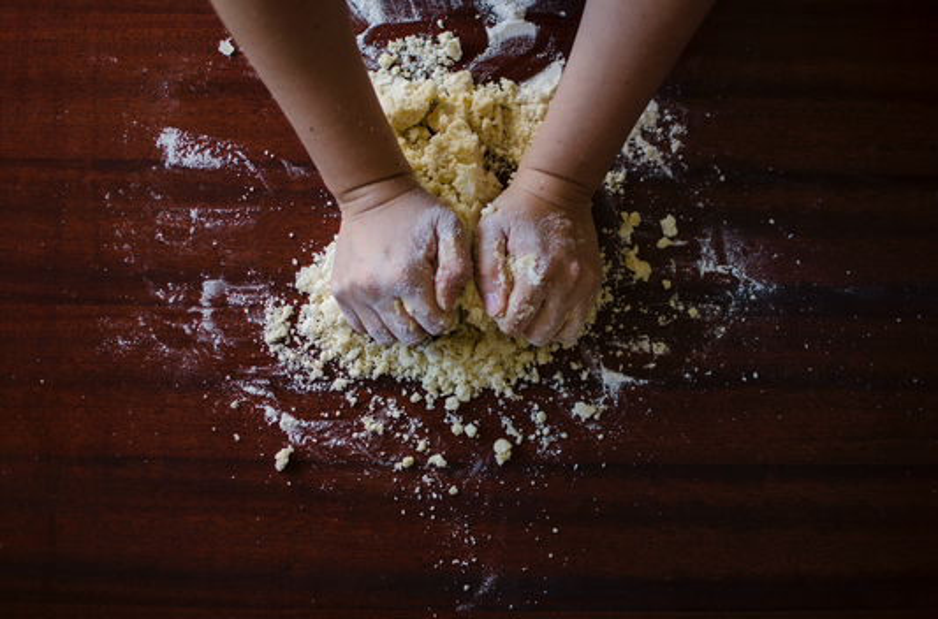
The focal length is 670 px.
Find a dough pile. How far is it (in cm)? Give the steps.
Pixel: (463, 182)
Edge pixels: (393, 375), (456, 41)
Size in the image = sqrt((456 - 393)^2 + (375 - 41)^2) = 340 px
Real size ≈ 23.0 cm
Depth = focal length * real size / size in the image = 670 * 23.0 / 340 = 45.3 cm
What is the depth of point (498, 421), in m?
0.457
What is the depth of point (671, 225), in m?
0.472
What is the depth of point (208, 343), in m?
0.459
